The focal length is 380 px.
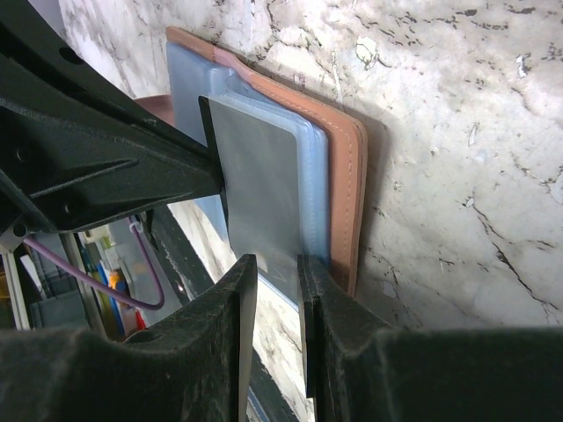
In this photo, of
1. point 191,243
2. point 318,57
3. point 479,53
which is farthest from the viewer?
point 191,243

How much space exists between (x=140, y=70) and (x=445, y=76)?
0.269 m

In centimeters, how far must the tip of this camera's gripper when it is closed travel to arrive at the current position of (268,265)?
2.6

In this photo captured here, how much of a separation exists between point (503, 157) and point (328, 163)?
0.169ft

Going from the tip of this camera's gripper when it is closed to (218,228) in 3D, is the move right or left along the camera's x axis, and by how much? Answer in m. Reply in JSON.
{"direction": "left", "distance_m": 0.034}

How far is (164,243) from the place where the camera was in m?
0.404

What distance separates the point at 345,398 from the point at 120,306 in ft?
7.516

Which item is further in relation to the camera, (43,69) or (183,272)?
(183,272)

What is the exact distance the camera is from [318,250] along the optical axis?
0.137 m

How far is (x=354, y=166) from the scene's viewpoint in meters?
0.111

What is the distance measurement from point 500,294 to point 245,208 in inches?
4.16

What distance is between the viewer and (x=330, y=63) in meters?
0.116

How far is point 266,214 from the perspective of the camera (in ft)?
0.513

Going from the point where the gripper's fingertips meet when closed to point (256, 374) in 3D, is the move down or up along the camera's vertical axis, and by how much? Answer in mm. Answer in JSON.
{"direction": "down", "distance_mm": 103}

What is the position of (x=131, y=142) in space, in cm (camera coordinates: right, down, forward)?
(-5.9, -2.7, 15.1)

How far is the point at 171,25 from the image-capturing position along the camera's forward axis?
21.6cm

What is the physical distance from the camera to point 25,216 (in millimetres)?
178

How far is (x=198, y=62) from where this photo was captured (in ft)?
0.576

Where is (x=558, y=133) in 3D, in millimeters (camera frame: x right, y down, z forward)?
(52, -15, 69)

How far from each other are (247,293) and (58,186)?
10.4 cm

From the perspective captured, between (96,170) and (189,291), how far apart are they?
0.750 feet

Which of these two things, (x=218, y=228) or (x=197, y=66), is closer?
(x=197, y=66)

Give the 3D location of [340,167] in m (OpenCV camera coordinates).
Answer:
(0.018, -0.013, 0.115)

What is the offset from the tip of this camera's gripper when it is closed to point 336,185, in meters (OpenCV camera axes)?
(0.018, -0.027, -0.030)

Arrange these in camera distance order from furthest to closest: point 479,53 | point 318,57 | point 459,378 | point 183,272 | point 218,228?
point 183,272
point 218,228
point 318,57
point 479,53
point 459,378

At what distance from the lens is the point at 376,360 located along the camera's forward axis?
0.035 m

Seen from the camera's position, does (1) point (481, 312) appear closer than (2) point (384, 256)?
Yes
